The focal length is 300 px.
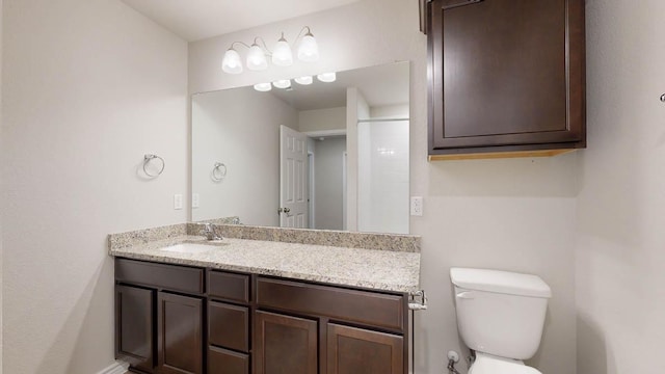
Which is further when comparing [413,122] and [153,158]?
[153,158]

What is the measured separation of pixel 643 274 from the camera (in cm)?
112

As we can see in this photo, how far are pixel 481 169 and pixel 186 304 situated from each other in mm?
1832

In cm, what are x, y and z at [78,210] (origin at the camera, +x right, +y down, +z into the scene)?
(-146, 13, 174)

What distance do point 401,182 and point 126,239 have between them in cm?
182

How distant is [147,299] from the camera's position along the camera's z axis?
71.5 inches

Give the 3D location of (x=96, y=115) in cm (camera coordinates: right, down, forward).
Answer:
(-142, -43, 182)

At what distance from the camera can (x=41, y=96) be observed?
1581mm

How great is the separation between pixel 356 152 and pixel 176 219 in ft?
4.98

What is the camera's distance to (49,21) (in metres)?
1.62

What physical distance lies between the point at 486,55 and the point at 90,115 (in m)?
2.20

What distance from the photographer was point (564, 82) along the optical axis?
4.33 feet

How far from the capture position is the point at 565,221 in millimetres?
1601

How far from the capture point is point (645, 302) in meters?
1.11

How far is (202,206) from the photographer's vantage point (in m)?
2.46

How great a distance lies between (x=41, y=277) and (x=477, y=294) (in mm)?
2251

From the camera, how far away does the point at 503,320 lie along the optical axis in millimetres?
1463

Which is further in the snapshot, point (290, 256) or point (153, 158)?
point (153, 158)

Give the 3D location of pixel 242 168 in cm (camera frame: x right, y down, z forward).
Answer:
(-71, -14, 238)

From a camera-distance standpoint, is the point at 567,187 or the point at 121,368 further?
the point at 121,368

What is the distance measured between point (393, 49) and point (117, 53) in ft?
5.77
